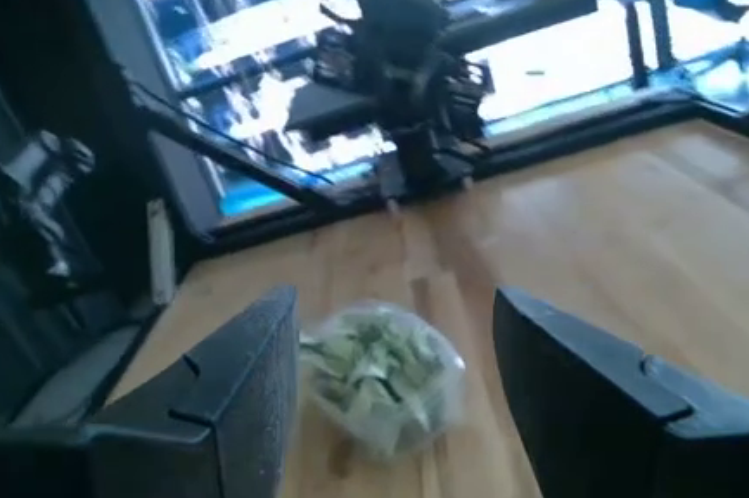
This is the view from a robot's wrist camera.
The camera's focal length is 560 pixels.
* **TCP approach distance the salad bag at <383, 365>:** 223 mm.
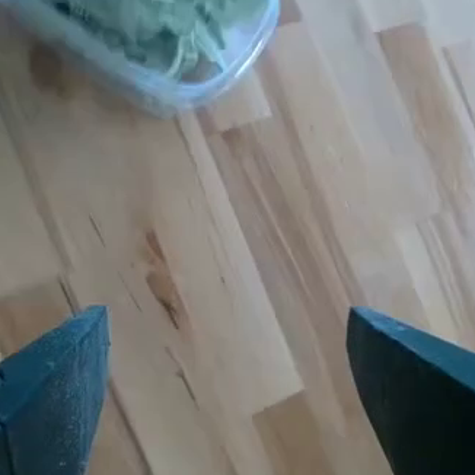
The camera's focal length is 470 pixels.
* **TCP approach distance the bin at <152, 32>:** 154 mm.
